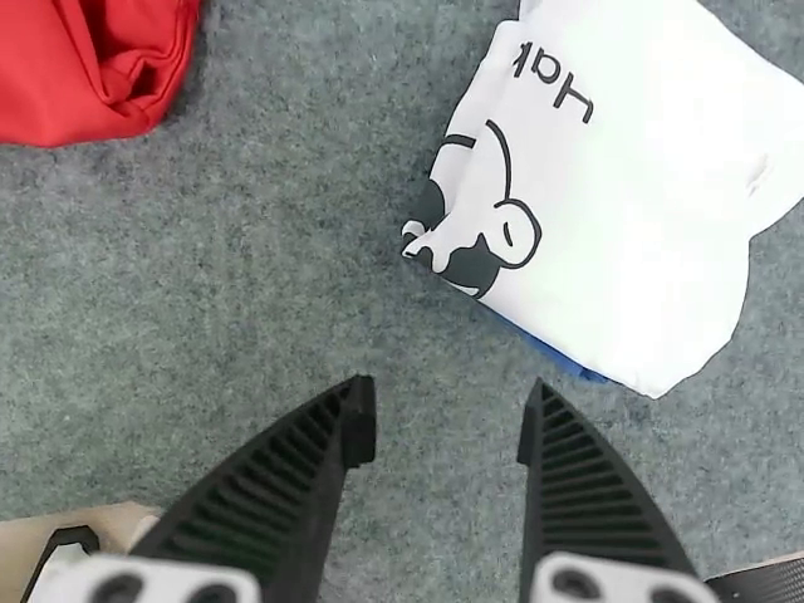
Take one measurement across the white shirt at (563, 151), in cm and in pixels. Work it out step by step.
True span ≈ 13.9 cm
Endpoints: (461, 98), (748, 246)
Span in pixels = sqrt((748 - 461)^2 + (246 - 98)^2) = 323 px
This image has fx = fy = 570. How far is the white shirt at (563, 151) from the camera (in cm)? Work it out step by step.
Depth = focal length * true span / span in pixels = 570 * 13.9 / 323 = 24.5 cm
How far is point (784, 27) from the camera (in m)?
0.289
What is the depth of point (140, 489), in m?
0.253
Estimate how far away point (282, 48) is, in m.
0.245
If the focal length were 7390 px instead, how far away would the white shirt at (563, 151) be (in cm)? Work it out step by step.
Depth = focal length * true span / span in pixels = 7390 * 13.9 / 323 = 318.0 cm
